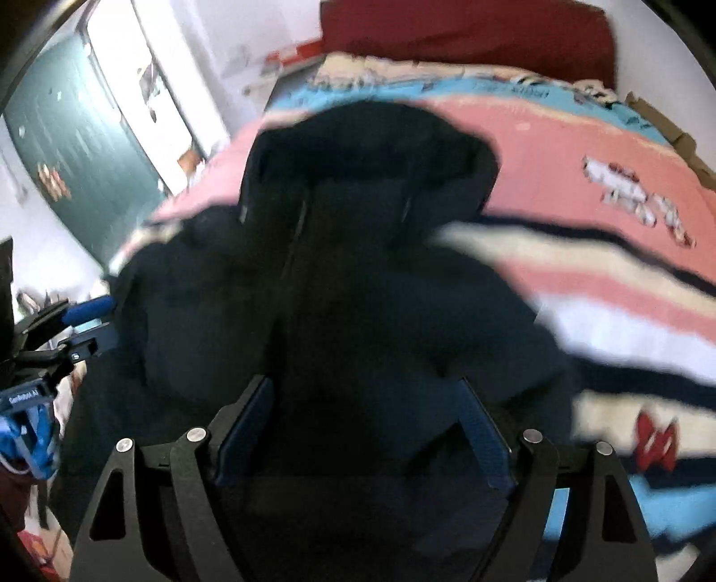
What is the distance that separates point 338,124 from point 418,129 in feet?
0.365

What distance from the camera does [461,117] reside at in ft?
1.594

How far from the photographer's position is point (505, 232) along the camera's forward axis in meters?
0.276

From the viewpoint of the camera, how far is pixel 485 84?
2.153 ft

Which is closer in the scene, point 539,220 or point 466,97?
point 539,220

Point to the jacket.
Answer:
(358,291)

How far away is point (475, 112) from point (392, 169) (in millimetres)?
398

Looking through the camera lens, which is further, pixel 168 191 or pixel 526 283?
pixel 168 191

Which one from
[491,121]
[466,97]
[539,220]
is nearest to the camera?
[539,220]

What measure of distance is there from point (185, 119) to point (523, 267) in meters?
1.587

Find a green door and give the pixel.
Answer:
(76, 148)

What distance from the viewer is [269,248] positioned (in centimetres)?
26.9

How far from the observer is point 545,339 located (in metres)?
0.161

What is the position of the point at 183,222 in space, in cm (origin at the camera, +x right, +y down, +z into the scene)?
(-28.6, -13.1, 35.4)

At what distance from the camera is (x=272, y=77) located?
2.965 feet

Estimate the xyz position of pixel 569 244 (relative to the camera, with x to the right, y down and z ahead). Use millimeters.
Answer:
(232, -69, 245)

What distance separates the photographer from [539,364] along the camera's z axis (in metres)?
0.152

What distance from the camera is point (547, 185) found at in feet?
1.032

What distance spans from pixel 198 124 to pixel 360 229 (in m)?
1.378
